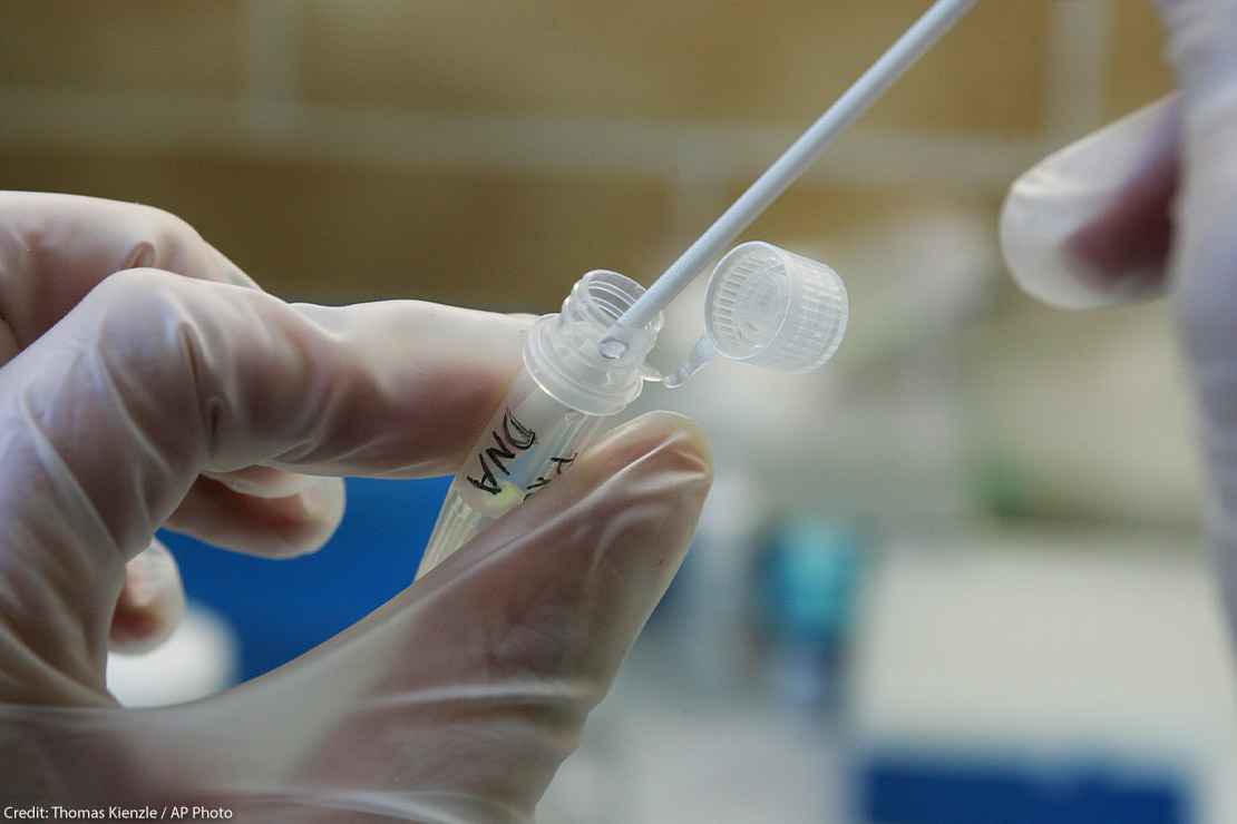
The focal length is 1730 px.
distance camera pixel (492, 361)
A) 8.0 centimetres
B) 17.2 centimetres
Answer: B
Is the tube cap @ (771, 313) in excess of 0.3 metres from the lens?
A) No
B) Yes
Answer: A
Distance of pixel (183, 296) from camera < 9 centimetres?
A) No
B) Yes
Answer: A
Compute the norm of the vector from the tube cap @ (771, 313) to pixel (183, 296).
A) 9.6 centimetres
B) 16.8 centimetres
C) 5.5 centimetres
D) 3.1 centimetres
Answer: C
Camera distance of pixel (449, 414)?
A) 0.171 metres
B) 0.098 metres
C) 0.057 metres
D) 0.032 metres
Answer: A
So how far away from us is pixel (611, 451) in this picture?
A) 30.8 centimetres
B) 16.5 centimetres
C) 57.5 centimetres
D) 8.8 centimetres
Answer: B
